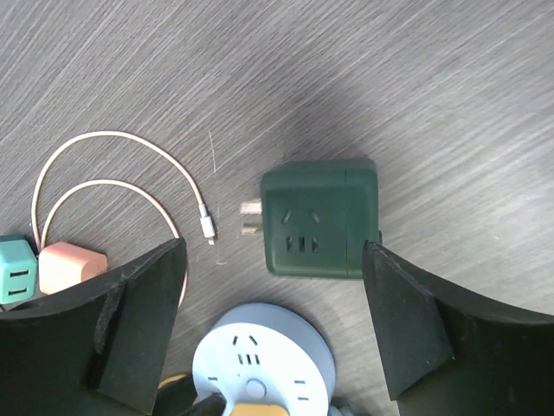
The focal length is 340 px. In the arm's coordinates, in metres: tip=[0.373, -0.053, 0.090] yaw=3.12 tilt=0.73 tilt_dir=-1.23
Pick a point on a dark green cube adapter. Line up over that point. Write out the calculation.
Dark green cube adapter: pixel (320, 217)
Going straight down, the gripper lands at: (286, 235)
Error right in the picture ≈ 0.018 m
Error up in the picture ≈ 0.010 m
Picture right, in the arm's axes = (cos(yaw), sin(yaw)) = (cos(3.12), sin(3.12)) = (-1.000, 0.022)
Picture up, in the arm's axes = (-sin(yaw), cos(yaw)) = (-0.022, -1.000)
Move = error right × picture right + error up × picture up = 0.018 × (-1.000, 0.022) + 0.010 × (-0.022, -1.000) = (-0.018, -0.010) m
Goal = tip + move = (0.373, -0.053) + (-0.018, -0.010) = (0.355, -0.063) m
Length of the move = √((-0.018)² + (-0.010)²) = 0.021 m
Lined up before the move (within 0.02 m)? 0.021 ≥ 0.02, so no
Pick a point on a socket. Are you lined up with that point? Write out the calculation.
Socket: pixel (260, 359)
Going straight down, the gripper lands at: (286, 235)
Error right in the picture ≈ -0.025 m
Error up in the picture ≈ -0.096 m
Picture right, in the arm's axes = (cos(yaw), sin(yaw)) = (cos(3.12), sin(3.12)) = (-1.000, 0.022)
Picture up, in the arm's axes = (-sin(yaw), cos(yaw)) = (-0.022, -1.000)
Move = error right × picture right + error up × picture up = -0.025 × (-1.000, 0.022) + (-0.096) × (-0.022, -1.000) = (0.027, 0.095) m
Goal = tip + move = (0.373, -0.053) + (0.027, 0.095) = (0.400, 0.042) m
Length of the move = √(0.027² + 0.095²) = 0.099 m
Lined up (within 0.02 m)? 0.099 ≥ 0.02, so no
